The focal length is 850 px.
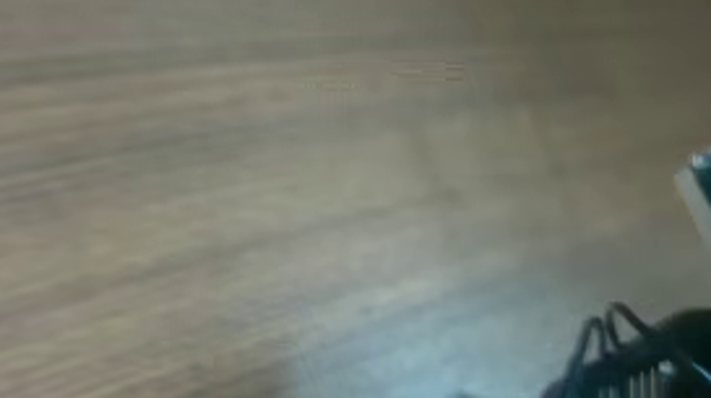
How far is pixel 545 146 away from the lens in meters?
0.55

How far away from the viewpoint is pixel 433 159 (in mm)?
497

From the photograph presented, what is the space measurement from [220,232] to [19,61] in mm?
116

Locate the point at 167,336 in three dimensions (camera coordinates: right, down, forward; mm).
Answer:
(-80, 60, 377)

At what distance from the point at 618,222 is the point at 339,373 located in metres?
0.25

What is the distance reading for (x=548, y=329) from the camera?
48.3 centimetres

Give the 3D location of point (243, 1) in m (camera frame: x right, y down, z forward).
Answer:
(-0.060, -0.109, 0.481)

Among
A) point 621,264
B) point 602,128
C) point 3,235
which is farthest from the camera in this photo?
point 602,128

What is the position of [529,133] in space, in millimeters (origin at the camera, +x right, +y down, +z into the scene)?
(116, -43, 550)

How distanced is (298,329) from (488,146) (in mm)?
187

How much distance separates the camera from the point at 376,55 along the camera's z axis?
512 millimetres

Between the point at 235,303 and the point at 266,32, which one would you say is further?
the point at 266,32

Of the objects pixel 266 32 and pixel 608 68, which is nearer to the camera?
pixel 266 32

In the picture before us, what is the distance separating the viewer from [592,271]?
521mm

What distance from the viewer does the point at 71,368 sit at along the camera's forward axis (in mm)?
352

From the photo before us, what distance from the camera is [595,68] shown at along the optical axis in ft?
2.02

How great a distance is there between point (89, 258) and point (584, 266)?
29.5 centimetres

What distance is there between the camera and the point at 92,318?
0.36 m

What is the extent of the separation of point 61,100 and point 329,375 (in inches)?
6.91

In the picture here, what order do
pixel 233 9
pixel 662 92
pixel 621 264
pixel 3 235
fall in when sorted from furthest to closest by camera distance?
pixel 662 92
pixel 621 264
pixel 233 9
pixel 3 235

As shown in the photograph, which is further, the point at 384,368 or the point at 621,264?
the point at 621,264

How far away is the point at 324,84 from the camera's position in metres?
0.48

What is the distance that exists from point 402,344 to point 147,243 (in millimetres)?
134
